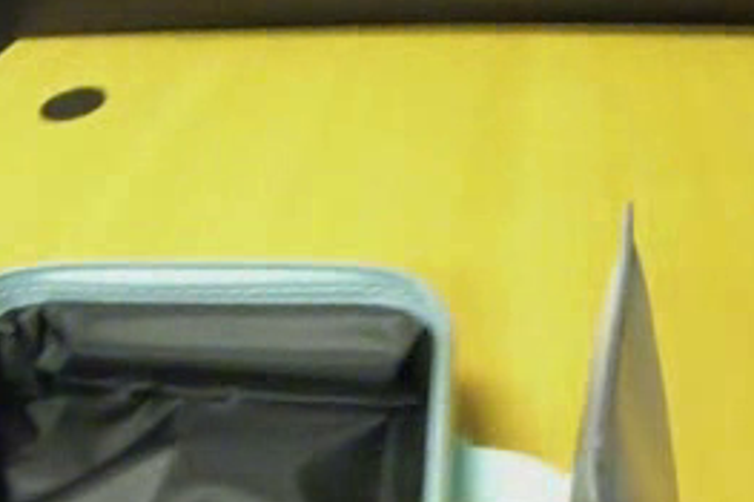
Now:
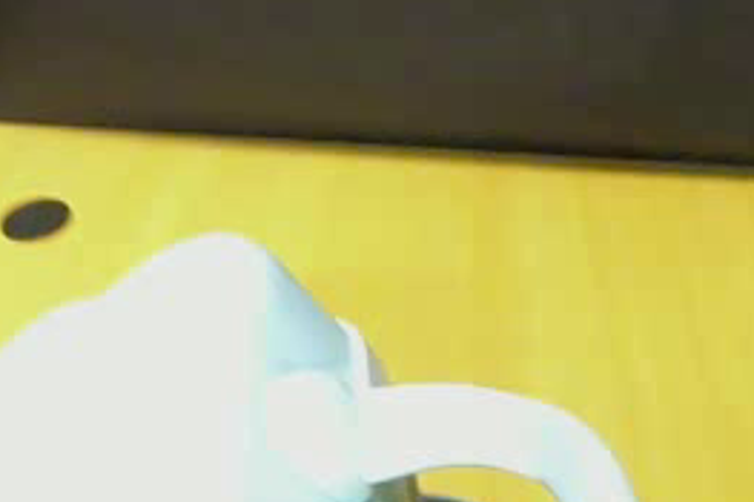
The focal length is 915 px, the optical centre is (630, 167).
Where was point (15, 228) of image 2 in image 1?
[53, 112]
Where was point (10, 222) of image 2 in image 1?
[48, 108]
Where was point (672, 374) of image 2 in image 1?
[671, 201]
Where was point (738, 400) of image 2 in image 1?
[738, 223]
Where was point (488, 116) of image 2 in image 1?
out of view
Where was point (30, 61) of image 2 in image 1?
out of view
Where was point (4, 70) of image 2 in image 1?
out of view
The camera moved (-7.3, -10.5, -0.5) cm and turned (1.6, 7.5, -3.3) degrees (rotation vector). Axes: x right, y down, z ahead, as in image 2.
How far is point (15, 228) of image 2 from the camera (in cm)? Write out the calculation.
In image 1: (53, 112)
Lens distortion: too large to triangulate
Depth ~ 55.4 cm
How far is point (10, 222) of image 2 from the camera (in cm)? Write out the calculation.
In image 1: (48, 108)
Lens distortion: too large to triangulate
Depth ~ 55.8 cm
